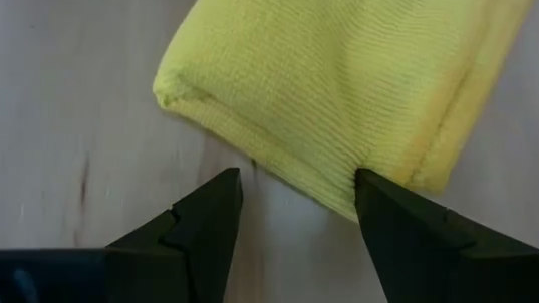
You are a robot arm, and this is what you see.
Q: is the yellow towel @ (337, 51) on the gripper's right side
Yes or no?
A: Yes.
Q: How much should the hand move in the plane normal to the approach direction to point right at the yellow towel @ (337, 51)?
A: Right 12 millimetres; up 42 millimetres.
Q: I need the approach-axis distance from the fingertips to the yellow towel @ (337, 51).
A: Roughly 8 millimetres.
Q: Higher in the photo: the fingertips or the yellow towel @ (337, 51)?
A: The yellow towel @ (337, 51).
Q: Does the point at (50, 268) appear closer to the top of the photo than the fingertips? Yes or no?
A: No.
